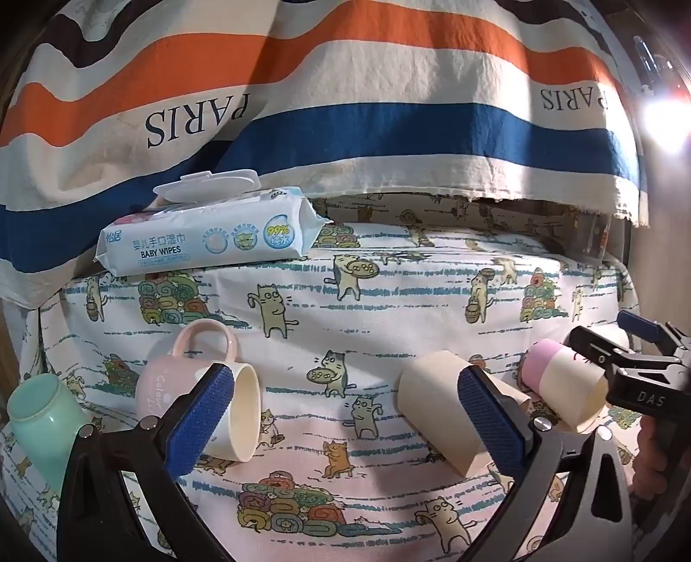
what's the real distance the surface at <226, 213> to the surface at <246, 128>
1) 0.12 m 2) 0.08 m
1
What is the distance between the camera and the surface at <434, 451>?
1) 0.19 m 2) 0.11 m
1
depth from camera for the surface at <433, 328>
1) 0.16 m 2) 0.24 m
2
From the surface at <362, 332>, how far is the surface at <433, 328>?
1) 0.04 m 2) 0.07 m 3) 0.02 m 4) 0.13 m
2
